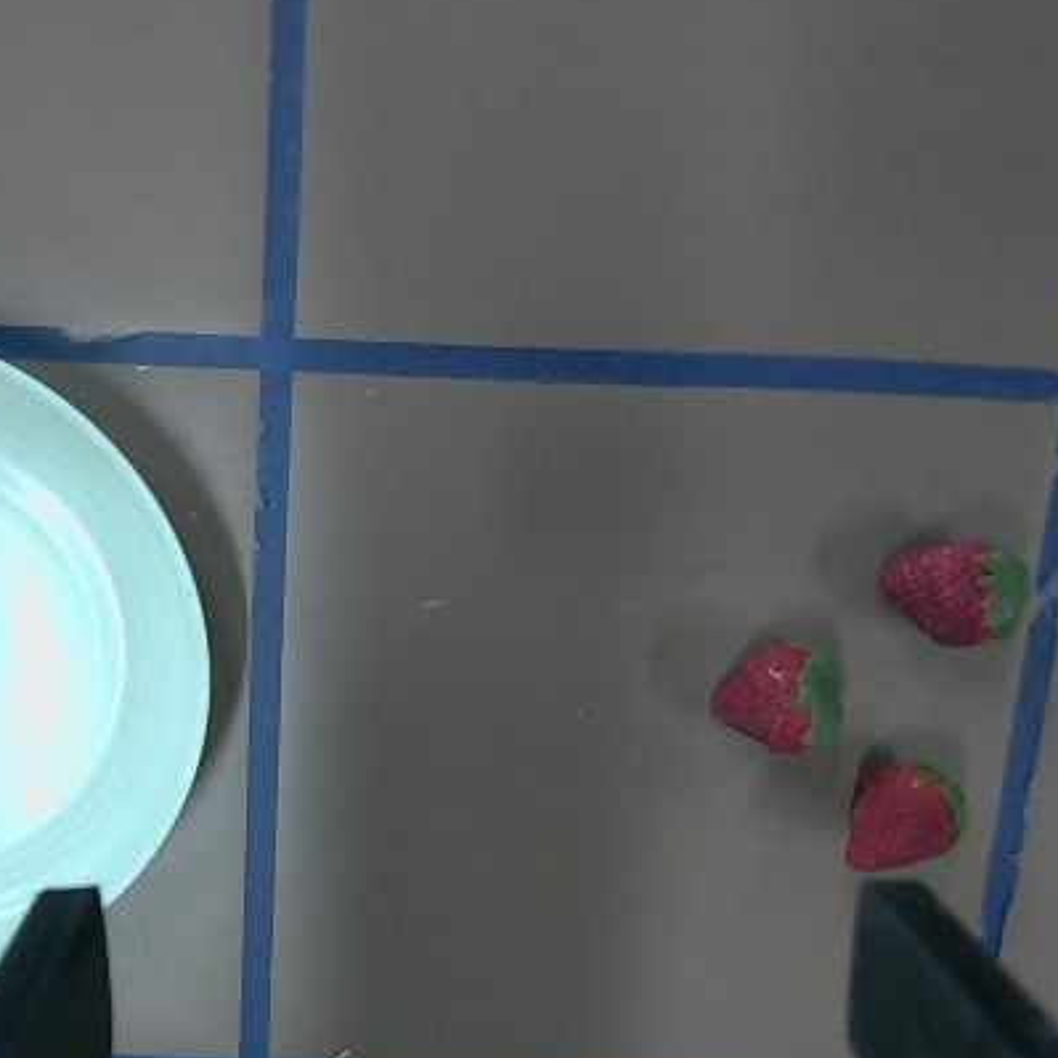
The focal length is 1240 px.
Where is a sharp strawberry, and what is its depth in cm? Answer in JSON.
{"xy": [910, 810], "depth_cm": 36.5}
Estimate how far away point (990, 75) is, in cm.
34.7
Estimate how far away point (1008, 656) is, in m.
0.382
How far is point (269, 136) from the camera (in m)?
0.354
